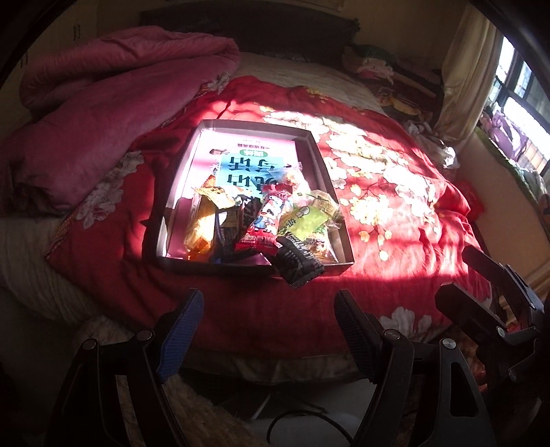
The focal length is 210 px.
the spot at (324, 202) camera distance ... 26.2 cm
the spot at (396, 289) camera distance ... 24.6 cm
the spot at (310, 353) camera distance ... 21.6 cm
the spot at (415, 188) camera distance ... 36.1 cm
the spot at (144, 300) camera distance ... 20.0 cm
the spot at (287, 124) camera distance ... 44.0 cm
